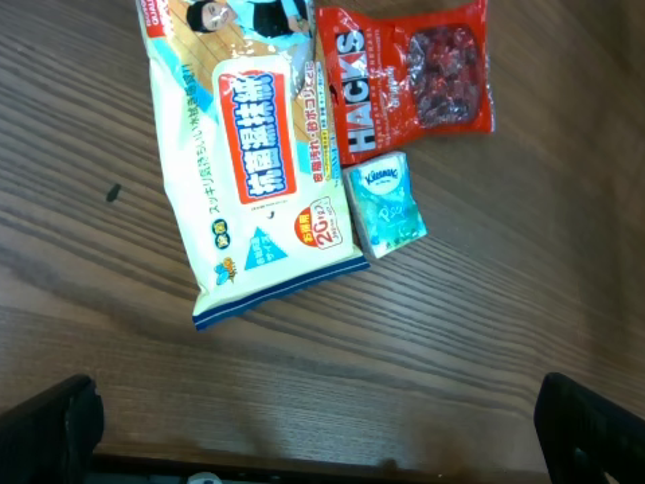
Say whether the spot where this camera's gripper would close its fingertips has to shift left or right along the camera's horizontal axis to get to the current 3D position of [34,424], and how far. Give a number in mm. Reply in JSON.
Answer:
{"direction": "left", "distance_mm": 48}

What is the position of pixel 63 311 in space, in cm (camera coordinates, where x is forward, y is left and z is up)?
(27.4, 16.4, -4.4)

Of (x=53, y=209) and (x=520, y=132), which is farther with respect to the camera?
(x=520, y=132)

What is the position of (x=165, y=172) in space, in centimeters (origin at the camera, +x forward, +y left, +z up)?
(27.0, 9.7, 4.3)

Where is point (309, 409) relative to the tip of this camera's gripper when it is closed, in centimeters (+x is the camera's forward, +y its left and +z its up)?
(26.5, 0.9, -10.5)

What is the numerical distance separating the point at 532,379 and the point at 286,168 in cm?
37.7

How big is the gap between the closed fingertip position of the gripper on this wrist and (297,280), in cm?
21.9

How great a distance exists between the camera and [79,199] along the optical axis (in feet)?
0.89

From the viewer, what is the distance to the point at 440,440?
430mm

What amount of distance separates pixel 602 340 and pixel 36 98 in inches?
24.48

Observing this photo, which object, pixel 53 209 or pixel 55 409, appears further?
pixel 53 209

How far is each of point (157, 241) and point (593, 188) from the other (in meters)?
0.47

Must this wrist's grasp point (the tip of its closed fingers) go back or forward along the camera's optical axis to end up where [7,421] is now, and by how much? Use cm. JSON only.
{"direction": "back", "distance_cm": 2.4}

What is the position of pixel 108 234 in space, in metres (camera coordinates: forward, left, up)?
(0.280, 0.139, 0.005)

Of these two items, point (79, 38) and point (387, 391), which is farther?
point (387, 391)

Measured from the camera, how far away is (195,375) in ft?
1.04

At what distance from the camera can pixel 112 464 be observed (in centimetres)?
26.8

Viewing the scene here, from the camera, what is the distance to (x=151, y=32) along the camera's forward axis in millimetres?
237

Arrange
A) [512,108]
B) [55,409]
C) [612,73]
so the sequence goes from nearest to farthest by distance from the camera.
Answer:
[55,409]
[512,108]
[612,73]

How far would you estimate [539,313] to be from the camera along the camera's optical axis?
0.48 meters

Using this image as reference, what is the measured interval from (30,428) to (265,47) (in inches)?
9.57

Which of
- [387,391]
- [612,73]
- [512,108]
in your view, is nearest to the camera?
[387,391]

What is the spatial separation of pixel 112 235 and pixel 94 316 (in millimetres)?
54

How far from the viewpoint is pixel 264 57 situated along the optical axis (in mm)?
267

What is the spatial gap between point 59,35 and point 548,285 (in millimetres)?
493

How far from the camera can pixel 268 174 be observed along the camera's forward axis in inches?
11.62

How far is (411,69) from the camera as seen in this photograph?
0.34 meters
